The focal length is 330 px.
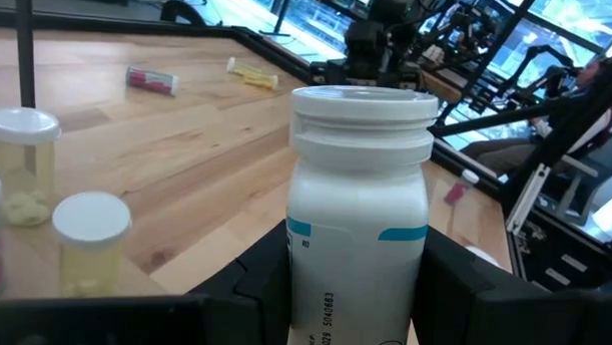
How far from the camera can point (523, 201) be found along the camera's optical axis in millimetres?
583

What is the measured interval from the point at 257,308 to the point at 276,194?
32.0 centimetres

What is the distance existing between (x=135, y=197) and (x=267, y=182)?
14.5 centimetres

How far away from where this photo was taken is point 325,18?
4370 millimetres

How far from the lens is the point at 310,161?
0.077 m

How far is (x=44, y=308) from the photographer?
3.7 centimetres

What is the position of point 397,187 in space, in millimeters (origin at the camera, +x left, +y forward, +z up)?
(-21, 74, -3)

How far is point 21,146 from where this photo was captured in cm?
15.3

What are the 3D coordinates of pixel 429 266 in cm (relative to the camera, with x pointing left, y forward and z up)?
(-2.9, 7.5, -2.2)

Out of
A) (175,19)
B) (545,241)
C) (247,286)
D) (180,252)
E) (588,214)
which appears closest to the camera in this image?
(247,286)

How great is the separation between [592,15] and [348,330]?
12.503ft

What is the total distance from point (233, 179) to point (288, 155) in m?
0.112

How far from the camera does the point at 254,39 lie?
0.834m

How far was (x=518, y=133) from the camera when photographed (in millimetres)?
2315

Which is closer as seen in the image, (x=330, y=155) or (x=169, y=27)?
(x=330, y=155)

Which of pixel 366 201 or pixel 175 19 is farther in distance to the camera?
pixel 175 19

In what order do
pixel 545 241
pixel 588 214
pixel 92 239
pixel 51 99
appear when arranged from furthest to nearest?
pixel 588 214, pixel 545 241, pixel 51 99, pixel 92 239

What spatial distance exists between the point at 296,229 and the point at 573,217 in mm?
2676

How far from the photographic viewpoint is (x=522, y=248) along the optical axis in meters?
0.654

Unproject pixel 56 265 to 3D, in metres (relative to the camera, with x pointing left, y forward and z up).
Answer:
(0.131, 0.171, -0.049)

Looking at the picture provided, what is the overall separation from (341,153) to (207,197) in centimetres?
27.6

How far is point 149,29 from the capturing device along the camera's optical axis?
1.995 ft

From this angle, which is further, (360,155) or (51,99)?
(51,99)
